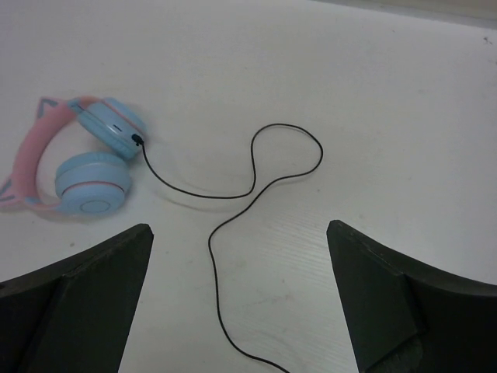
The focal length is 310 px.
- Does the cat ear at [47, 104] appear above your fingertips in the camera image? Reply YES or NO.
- YES
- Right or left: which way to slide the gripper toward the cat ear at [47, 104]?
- left
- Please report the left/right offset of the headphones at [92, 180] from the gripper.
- 17.0 centimetres to the left
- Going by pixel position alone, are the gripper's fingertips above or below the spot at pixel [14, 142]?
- below
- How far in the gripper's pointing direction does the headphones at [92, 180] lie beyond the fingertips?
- about 14.5 centimetres
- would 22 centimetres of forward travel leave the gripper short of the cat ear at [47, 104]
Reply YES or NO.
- YES
